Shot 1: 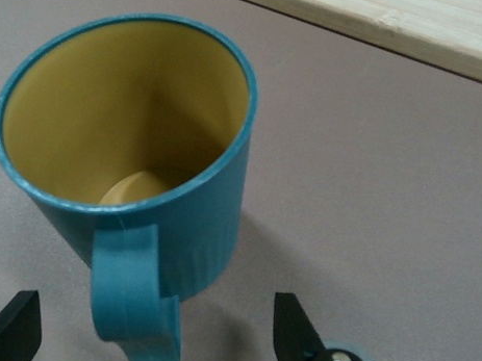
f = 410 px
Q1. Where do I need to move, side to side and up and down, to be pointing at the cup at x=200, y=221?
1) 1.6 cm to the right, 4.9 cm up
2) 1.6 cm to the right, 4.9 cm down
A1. 1

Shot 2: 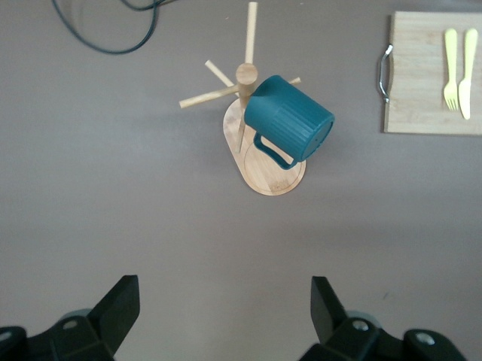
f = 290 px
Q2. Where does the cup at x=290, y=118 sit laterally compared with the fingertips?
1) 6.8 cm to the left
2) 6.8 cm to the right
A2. 2

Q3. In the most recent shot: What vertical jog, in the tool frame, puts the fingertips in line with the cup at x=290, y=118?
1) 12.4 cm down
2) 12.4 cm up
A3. 2

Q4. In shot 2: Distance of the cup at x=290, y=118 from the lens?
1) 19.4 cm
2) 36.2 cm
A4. 2

